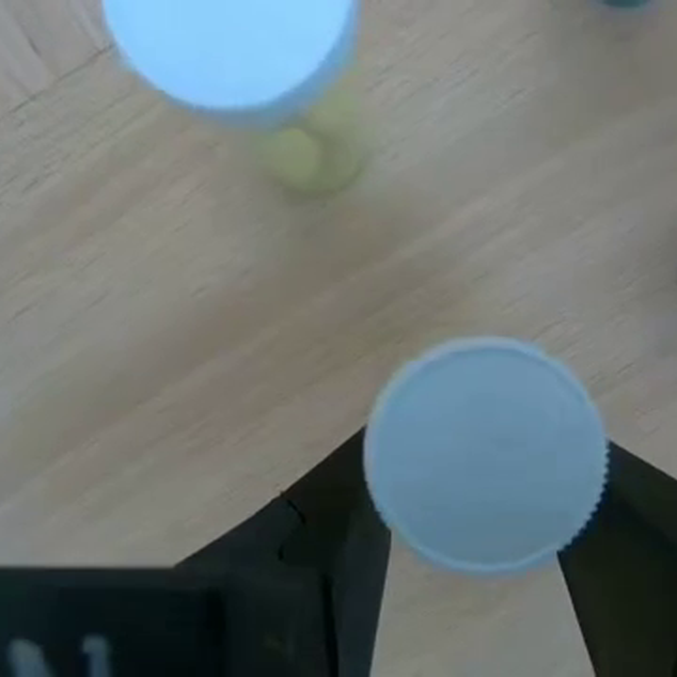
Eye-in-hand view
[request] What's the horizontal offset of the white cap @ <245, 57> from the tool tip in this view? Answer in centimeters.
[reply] From here, 2.8 cm left.
